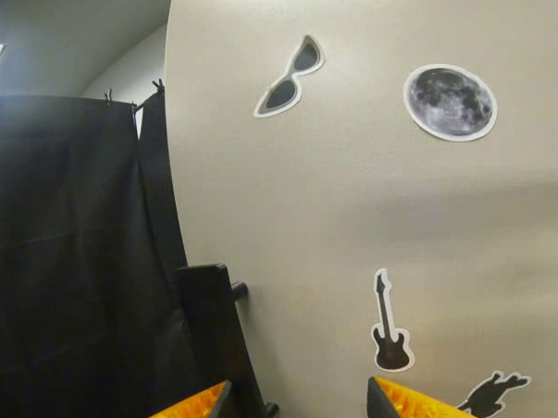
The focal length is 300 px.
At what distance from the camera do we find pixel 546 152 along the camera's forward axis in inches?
3.76

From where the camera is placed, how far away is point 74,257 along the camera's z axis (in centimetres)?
80.0

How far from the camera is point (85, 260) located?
2.716 ft

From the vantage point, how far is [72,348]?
0.66m

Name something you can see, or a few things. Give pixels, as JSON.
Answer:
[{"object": "handle", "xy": [225, 350]}, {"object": "black cloth", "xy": [14, 276]}, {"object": "door", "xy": [440, 220]}, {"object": "guitar", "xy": [390, 327]}, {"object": "moon", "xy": [450, 103]}]

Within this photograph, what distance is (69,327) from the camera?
68.9cm

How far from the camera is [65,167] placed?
88.0cm
